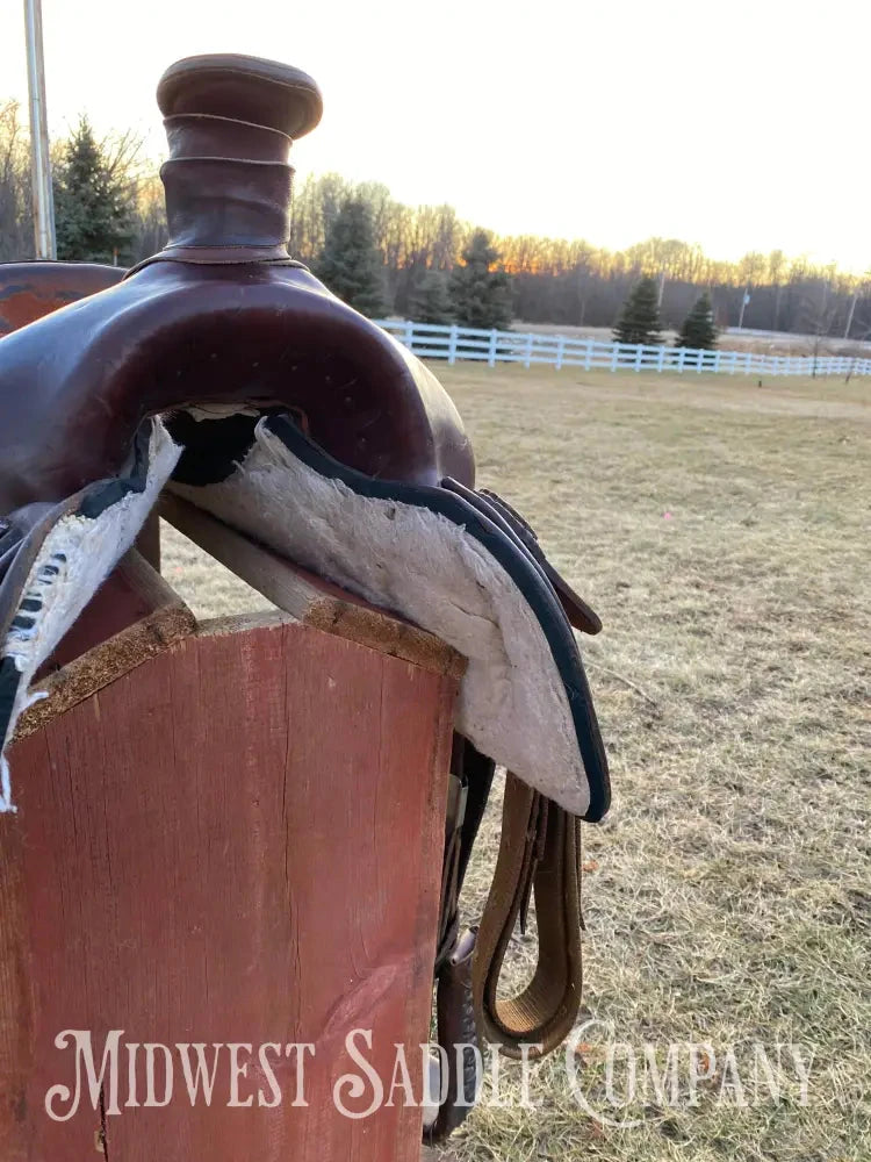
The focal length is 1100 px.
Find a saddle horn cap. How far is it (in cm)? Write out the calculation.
Location: (242, 92)
Endpoints: (160, 79), (322, 103)
Apparent size = √((322 − 160)² + (103 − 79)²) = 164 px
Physical size ≈ 10.3 cm
Depth = focal length × physical size ÷ apparent size = 1100 × 10.3 ÷ 164 = 69.1 cm
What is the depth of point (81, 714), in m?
0.655
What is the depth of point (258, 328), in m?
0.664
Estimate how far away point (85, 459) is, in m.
0.634
